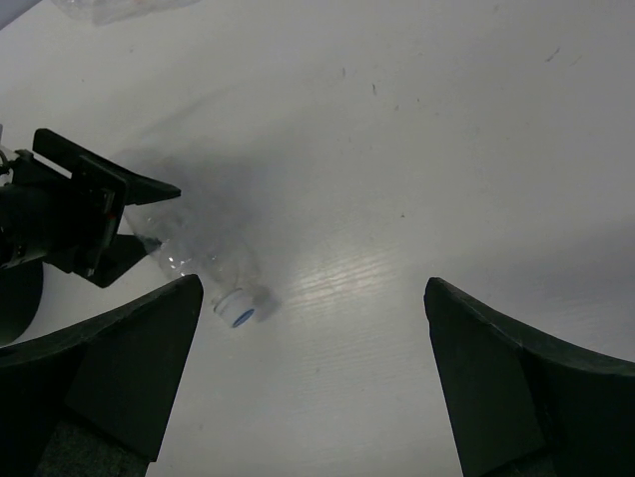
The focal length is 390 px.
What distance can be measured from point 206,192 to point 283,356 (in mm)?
185

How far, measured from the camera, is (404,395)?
1.089ft

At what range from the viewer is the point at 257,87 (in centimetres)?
39.9

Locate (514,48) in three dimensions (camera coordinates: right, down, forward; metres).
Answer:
(0.163, -0.157, 0.316)

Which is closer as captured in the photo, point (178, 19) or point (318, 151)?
point (318, 151)

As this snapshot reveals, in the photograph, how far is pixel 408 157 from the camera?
341 mm

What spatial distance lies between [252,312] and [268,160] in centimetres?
15.0

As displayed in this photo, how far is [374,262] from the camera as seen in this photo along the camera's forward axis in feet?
1.137

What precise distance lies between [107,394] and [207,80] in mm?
396

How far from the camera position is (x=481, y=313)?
0.103 metres

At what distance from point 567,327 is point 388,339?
138 mm

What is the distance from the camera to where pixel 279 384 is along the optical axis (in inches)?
14.66

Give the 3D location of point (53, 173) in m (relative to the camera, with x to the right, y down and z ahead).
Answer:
(-0.201, -0.049, 0.299)

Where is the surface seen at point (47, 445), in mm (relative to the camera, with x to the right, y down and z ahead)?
(-51, 39, 74)

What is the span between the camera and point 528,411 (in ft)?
0.227

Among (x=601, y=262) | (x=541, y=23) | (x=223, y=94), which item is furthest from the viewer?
(x=223, y=94)

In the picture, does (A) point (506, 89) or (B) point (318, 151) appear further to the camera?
(B) point (318, 151)

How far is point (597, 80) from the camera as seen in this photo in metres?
0.294

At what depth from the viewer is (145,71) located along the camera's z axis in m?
0.454

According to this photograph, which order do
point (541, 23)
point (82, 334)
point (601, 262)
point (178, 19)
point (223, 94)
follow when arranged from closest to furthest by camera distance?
point (82, 334) < point (601, 262) < point (541, 23) < point (223, 94) < point (178, 19)

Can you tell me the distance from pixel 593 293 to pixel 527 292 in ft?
0.148

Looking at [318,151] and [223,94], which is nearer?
[318,151]

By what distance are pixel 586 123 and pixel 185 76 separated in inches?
15.38
